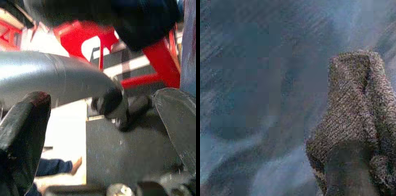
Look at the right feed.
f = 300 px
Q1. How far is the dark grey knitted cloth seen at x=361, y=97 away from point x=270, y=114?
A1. Around 20.0 cm

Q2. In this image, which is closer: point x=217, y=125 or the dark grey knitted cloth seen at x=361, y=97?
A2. The dark grey knitted cloth seen at x=361, y=97

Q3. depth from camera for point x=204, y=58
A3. Around 21.4 cm

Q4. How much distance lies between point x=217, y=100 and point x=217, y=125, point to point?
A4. Around 3.2 cm

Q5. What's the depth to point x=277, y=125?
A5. Around 30.7 cm

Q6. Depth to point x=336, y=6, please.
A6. Around 22.9 cm

